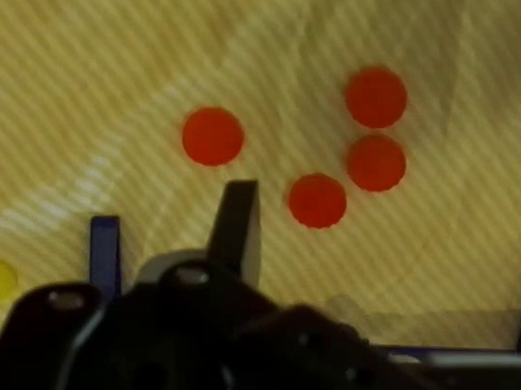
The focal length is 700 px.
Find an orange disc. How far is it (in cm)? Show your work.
Location: (378, 155)
Opposite edges: (345, 163), (406, 163)
Apparent span = 406 - 345 = 61 px
Real span ≈ 3.3 cm
Depth = focal length × real span / apparent span = 700 × 3.3 / 61 = 37.9 cm
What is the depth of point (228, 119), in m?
0.367
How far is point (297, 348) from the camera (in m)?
0.090
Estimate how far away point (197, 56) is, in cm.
34.8
